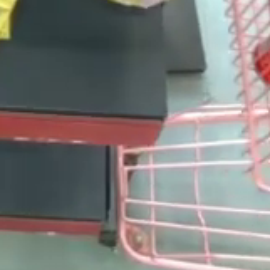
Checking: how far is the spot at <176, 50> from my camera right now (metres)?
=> 1.31
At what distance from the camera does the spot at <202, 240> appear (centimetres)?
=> 118
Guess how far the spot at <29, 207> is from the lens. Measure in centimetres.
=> 103
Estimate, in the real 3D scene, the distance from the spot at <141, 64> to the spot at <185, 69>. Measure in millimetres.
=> 591
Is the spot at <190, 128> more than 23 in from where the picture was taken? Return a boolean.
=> true
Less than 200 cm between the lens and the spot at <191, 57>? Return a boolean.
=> true
